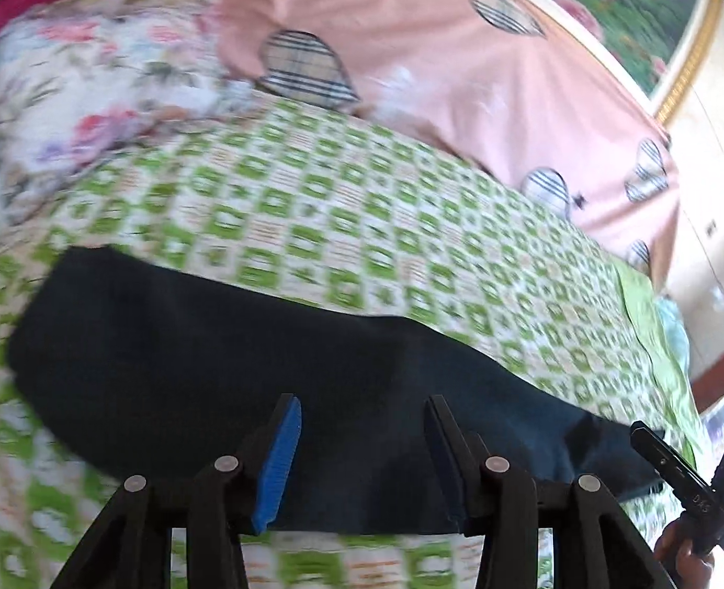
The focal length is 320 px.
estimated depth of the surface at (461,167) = 53.1 centimeters
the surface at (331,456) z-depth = 16.3 centimeters
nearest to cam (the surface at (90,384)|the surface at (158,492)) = the surface at (158,492)
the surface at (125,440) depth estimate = 11.5 centimeters
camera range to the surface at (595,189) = 61.6 centimeters
